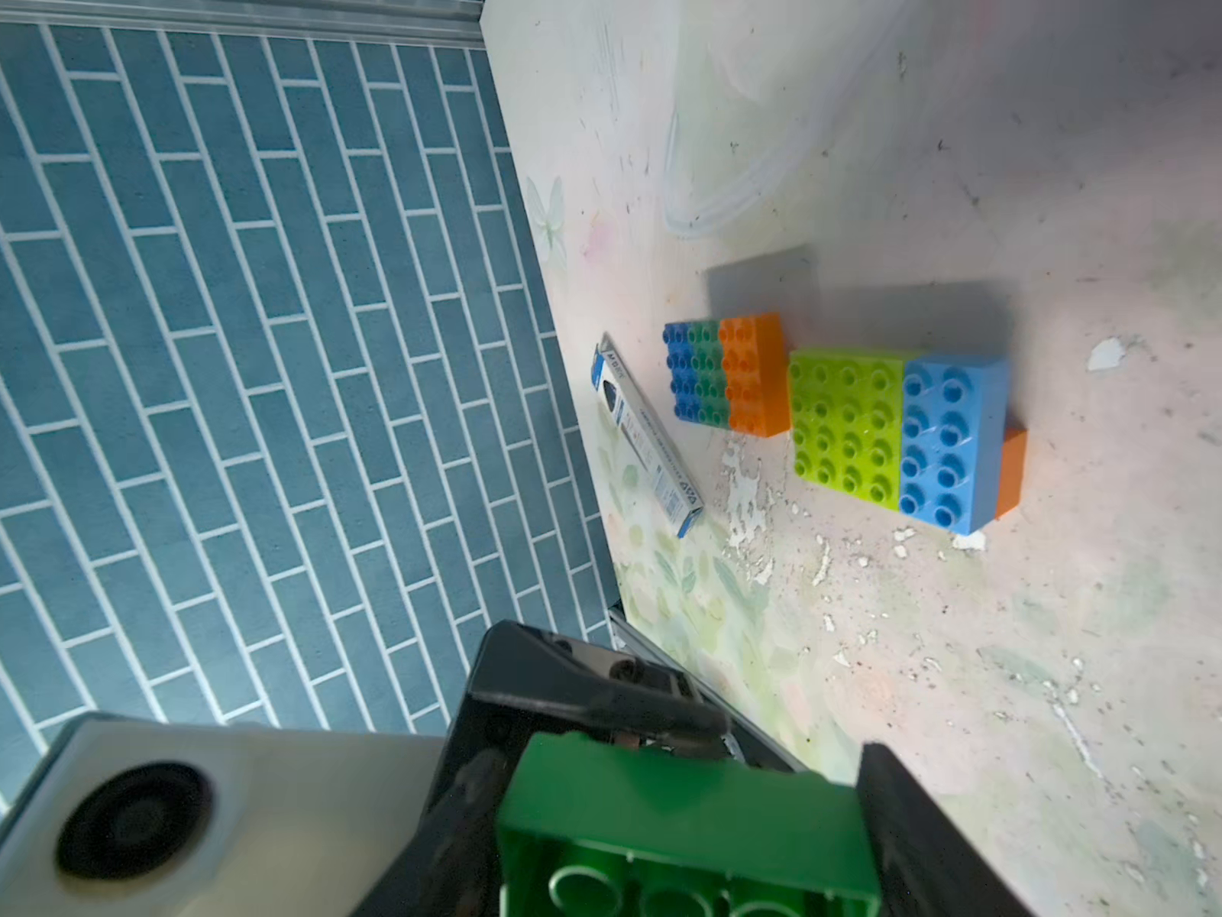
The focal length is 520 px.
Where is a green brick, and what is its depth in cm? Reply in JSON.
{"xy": [844, 383], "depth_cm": 23.5}
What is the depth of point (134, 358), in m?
0.50
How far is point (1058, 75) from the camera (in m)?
0.18
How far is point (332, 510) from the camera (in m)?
0.60
